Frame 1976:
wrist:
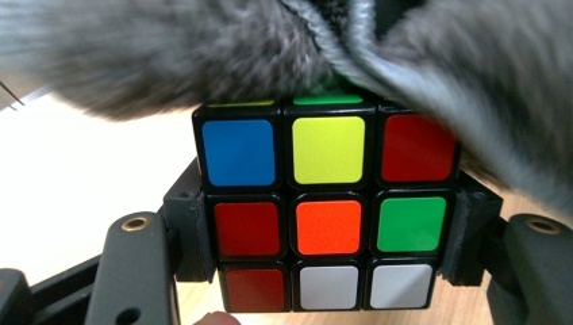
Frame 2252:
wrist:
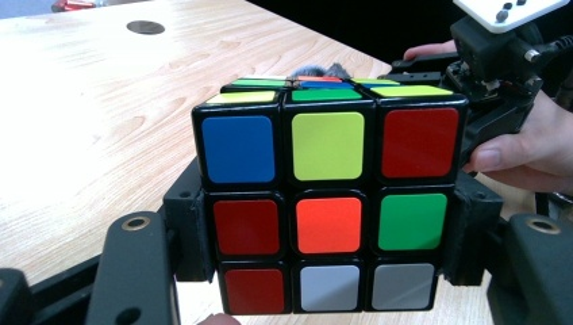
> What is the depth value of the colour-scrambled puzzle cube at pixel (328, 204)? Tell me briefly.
7.4 centimetres from the camera.
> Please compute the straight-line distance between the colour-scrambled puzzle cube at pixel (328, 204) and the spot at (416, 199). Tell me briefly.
My estimate is 2.2 centimetres.
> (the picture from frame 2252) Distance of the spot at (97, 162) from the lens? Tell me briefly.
I'd say 22.2 centimetres.
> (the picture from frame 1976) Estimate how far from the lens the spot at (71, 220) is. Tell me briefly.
The spot at (71, 220) sits about 22.5 centimetres away.
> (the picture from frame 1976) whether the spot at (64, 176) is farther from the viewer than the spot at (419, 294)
yes
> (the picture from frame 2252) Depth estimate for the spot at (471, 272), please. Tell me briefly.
I'd estimate 7.5 centimetres.
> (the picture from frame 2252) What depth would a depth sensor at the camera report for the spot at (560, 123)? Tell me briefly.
Roughly 19.5 centimetres from the viewpoint.
